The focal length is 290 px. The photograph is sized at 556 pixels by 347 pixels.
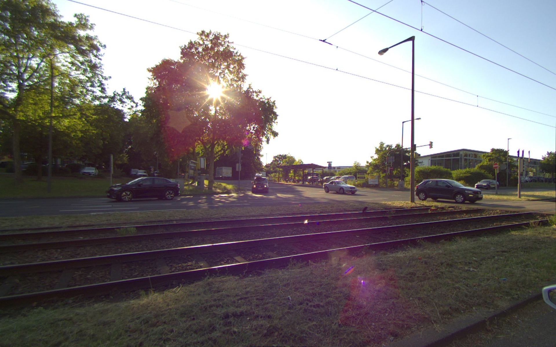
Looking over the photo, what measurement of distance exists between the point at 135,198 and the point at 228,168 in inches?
2303

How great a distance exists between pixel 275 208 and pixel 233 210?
71.3 inches

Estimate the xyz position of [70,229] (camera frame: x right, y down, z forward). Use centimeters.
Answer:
(-553, 136, 752)

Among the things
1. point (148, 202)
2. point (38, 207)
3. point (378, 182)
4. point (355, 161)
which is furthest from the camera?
point (355, 161)

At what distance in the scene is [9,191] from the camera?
21.3 m

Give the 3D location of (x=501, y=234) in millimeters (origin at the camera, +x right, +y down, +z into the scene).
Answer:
(5560, 1423, 7164)

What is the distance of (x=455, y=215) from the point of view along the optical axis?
38.6 ft

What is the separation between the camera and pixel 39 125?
93.1 ft

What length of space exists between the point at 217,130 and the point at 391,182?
28.7 metres

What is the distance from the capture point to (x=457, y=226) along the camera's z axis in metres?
9.34

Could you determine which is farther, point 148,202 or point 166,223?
point 148,202

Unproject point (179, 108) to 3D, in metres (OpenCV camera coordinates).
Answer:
(-10.58, -6.80, 29.88)

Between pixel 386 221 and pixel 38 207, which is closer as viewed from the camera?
pixel 386 221

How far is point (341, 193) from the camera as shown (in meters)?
25.8

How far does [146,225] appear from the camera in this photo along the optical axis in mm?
8394

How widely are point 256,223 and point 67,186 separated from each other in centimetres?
2320

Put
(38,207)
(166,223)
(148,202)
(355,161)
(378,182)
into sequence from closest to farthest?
1. (166,223)
2. (38,207)
3. (148,202)
4. (378,182)
5. (355,161)

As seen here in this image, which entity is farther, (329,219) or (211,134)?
(211,134)

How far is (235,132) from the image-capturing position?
39.2 metres

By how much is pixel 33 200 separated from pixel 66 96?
995 cm

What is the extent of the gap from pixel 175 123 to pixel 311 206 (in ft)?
69.8

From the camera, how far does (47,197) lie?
19078 millimetres

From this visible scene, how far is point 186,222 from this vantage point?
29.7ft
